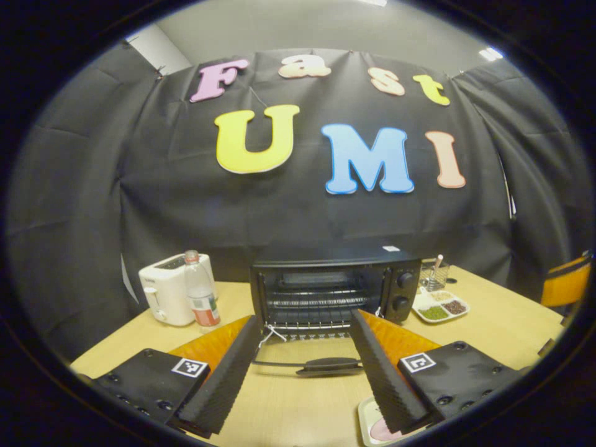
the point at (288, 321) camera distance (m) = 0.416
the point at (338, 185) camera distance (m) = 0.722
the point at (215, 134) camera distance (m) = 0.698
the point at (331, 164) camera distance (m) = 0.718
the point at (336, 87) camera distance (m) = 0.702
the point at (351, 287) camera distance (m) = 0.557
